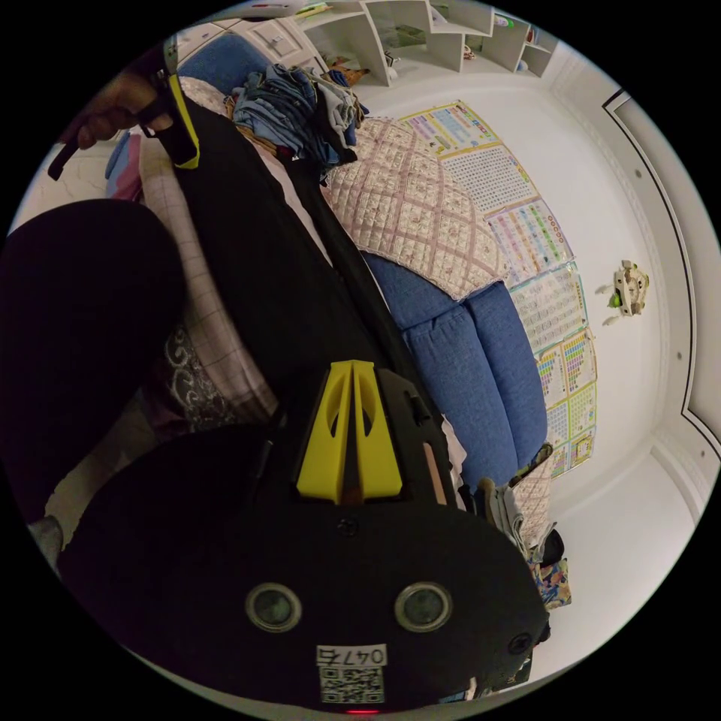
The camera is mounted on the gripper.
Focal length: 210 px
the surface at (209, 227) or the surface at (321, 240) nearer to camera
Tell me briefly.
The closer one is the surface at (209, 227).
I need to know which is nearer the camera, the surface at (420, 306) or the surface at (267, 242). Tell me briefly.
The surface at (267, 242) is closest.
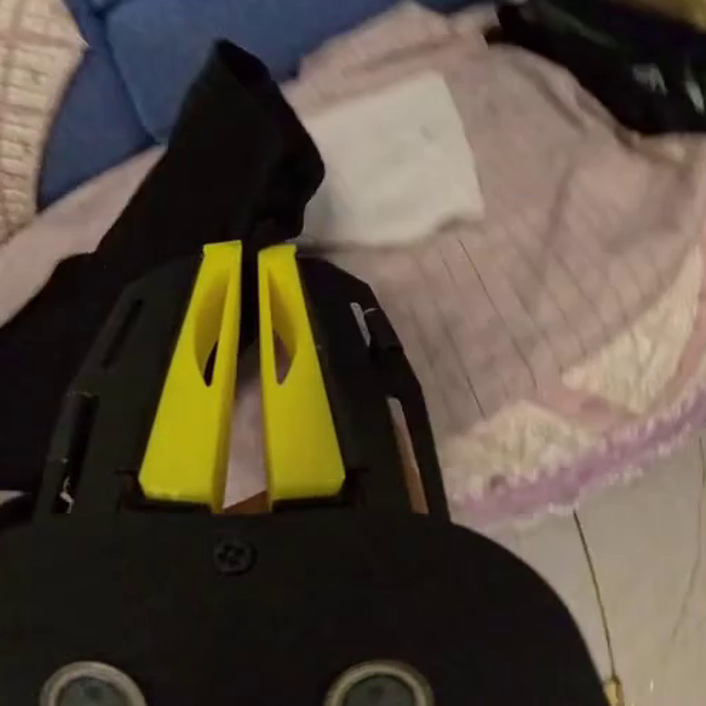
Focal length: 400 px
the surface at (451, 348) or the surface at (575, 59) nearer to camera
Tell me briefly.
The closer one is the surface at (451, 348).
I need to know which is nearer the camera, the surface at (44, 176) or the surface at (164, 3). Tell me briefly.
The surface at (164, 3) is closest.
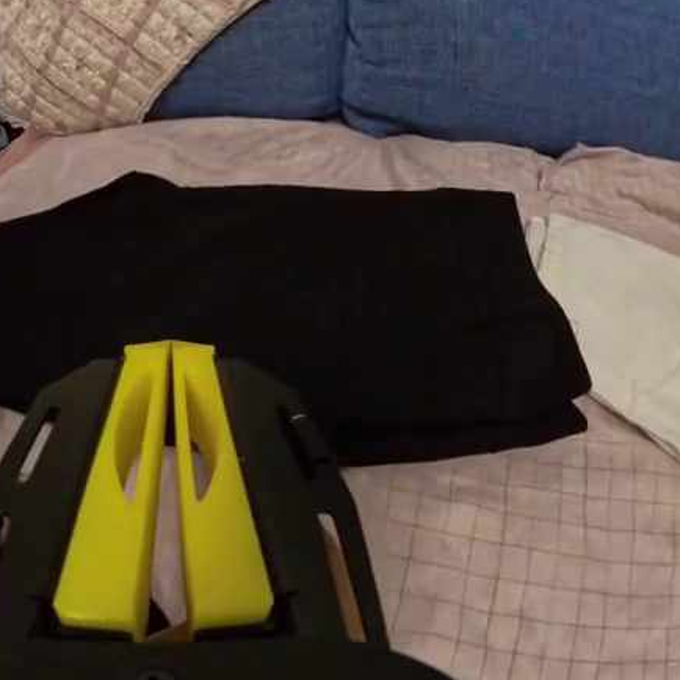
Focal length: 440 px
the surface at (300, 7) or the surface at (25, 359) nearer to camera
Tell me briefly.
The closer one is the surface at (25, 359).
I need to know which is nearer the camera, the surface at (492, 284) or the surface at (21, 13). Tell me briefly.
The surface at (492, 284) is closest.
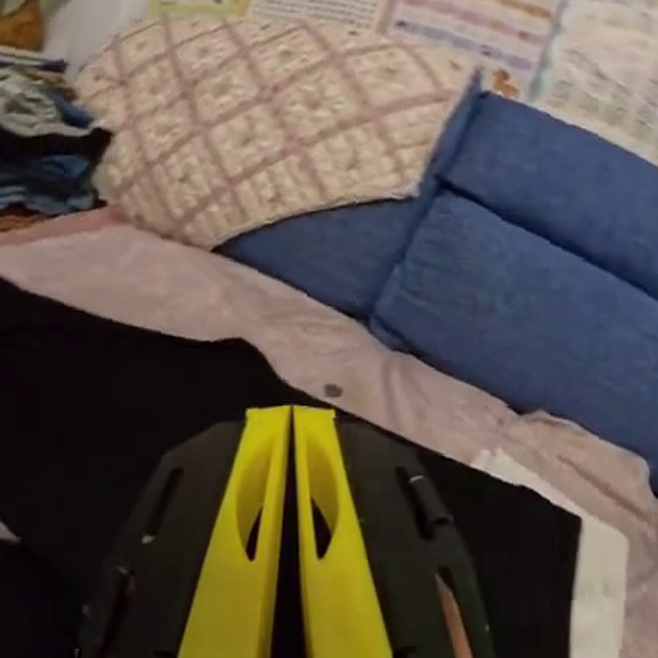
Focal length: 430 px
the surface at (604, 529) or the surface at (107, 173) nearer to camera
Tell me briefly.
The closer one is the surface at (604, 529).
